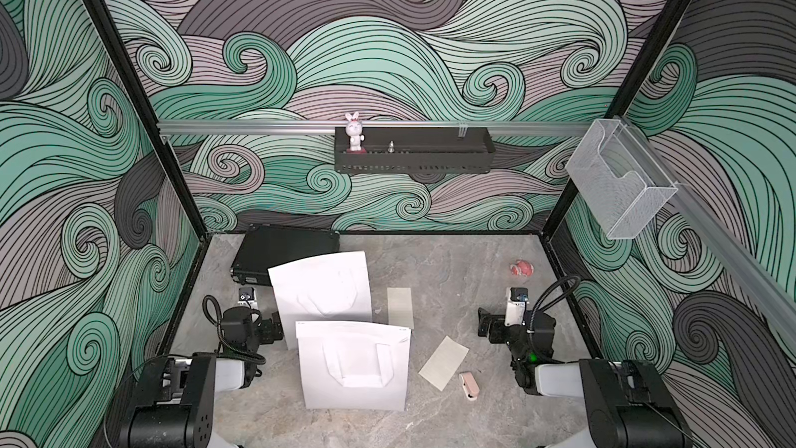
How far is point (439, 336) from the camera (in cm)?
98.6
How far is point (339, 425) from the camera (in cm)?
83.7
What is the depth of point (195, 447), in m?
0.448
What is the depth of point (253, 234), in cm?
116.3
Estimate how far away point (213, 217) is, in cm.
123.5
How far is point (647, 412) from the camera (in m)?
0.467
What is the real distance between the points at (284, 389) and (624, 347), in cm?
86.5
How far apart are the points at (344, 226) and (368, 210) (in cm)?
11.0
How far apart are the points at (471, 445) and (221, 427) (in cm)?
57.0
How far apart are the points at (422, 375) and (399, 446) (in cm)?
17.6
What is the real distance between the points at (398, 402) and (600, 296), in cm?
65.9
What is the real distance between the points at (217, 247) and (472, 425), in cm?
91.7
